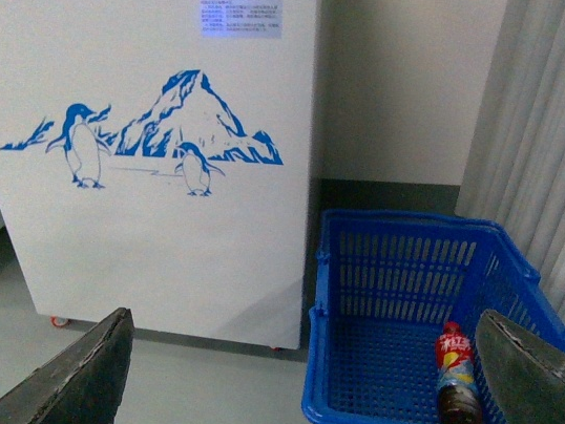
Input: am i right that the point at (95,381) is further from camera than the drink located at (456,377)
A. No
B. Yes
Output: A
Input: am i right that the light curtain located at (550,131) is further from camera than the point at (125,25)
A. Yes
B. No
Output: A
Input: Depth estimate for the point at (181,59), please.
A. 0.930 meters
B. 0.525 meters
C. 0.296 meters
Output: B
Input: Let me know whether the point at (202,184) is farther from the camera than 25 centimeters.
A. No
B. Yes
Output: B
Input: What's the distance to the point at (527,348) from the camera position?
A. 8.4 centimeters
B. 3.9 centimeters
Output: A
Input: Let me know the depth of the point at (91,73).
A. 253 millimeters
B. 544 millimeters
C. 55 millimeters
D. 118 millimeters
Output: B
